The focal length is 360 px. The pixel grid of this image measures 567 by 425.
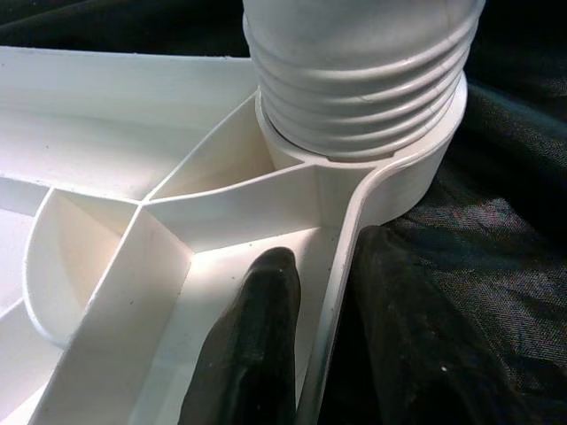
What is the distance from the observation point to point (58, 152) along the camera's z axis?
191 mm

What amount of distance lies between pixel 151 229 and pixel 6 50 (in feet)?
0.444

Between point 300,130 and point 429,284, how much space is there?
49mm

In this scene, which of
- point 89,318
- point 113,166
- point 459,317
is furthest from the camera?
point 113,166

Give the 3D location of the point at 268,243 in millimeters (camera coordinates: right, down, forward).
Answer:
(-6, 11, 130)

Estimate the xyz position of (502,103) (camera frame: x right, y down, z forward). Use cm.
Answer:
(7.0, -3.5, 11.6)

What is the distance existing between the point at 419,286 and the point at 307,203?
54 millimetres

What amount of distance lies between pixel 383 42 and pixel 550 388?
90 mm

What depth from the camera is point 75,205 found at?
13.7 centimetres

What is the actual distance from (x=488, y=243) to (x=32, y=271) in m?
0.147

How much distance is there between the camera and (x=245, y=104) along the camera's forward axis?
0.125 metres

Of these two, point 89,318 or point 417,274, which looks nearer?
point 417,274

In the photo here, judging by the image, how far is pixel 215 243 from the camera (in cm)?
13.8

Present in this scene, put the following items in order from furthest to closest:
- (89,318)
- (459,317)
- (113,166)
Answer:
(113,166)
(89,318)
(459,317)

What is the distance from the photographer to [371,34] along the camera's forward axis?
0.216 feet

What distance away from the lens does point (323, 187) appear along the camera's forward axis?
0.107 meters

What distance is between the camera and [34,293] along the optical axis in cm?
11.6

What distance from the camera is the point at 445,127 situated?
0.094m

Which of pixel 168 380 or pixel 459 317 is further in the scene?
pixel 168 380

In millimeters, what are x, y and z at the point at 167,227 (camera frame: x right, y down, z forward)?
(-43, 5, 130)

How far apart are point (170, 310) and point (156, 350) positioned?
0.014 m

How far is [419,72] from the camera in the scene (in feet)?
0.242

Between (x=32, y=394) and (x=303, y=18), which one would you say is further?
(x=32, y=394)
